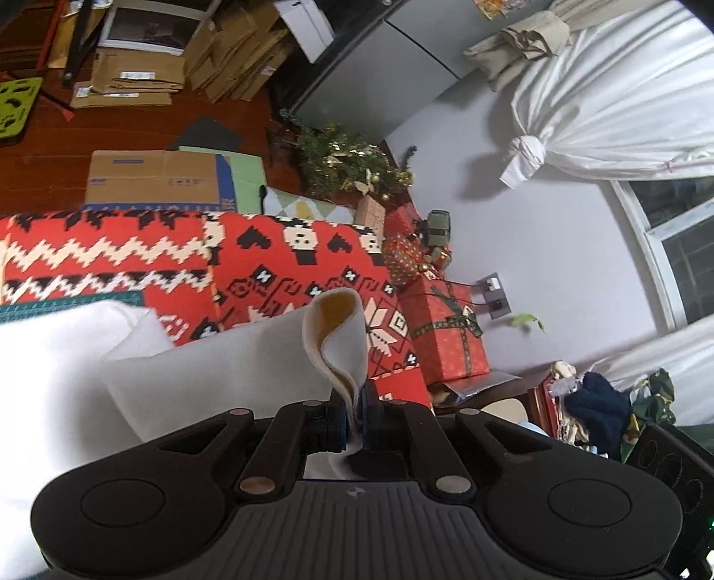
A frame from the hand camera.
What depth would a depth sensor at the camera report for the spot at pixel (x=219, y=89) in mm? 973 mm
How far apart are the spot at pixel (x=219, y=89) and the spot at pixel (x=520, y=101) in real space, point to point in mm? 1149 mm
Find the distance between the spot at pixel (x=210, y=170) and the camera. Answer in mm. 890 mm
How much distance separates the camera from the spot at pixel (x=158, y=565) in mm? 33 mm
